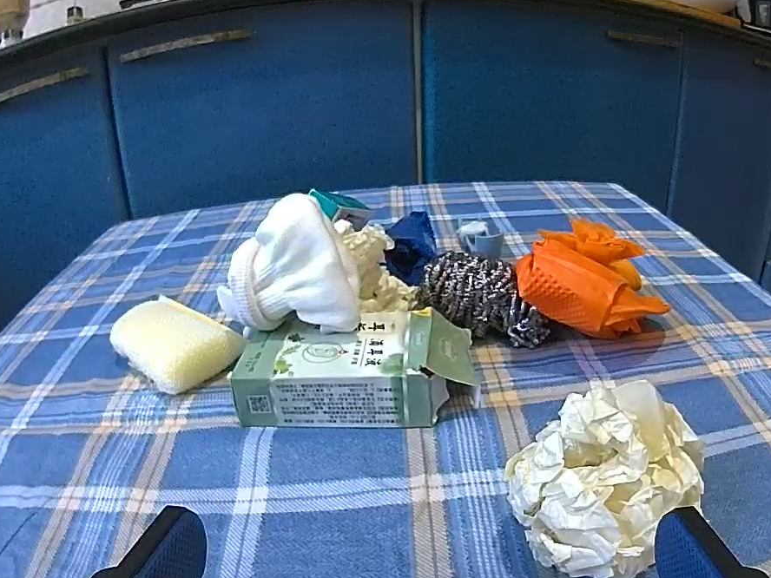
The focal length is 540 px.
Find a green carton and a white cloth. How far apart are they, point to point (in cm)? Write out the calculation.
Green carton: at (382, 375), depth ~ 21.2 cm
White cloth: at (295, 266), depth ~ 22.4 cm
Difference across the image ~ 6.1 cm
Depth difference = 22.4 - 21.2 = 1.2 cm
Total distance = sqrt(difference across the image**2 + depth difference**2) = sqrt(6.1**2 + 1.2**2) = 6.2 cm
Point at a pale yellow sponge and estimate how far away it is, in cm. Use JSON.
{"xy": [179, 347], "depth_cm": 24.4}
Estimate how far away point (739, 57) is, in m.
0.770
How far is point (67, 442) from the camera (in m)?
0.214
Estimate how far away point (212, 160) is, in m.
0.573
